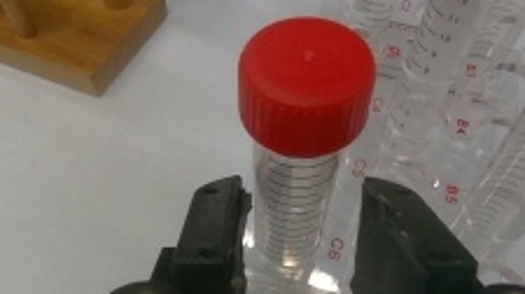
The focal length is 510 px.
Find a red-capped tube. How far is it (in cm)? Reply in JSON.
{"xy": [295, 187], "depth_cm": 7.3}
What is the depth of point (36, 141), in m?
0.228
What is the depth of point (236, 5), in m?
0.281
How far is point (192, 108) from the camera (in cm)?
23.9
